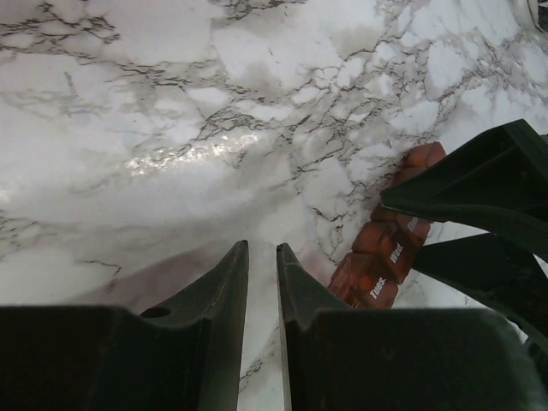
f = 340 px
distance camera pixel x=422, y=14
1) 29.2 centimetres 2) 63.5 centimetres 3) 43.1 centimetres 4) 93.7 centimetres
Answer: 1)
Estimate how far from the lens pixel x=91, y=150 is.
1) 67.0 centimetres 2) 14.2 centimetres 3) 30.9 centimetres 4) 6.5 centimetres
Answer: 2)
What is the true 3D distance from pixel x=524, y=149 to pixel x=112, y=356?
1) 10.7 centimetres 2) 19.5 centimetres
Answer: 2)
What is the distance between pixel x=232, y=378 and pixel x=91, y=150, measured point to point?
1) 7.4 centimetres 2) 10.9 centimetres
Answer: 2)
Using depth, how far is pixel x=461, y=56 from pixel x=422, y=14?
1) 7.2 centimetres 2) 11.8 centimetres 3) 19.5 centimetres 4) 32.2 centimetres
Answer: 1)
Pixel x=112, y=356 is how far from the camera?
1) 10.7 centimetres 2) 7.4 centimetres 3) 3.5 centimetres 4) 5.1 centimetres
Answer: 3)
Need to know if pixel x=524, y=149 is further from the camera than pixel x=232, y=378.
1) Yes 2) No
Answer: 1)
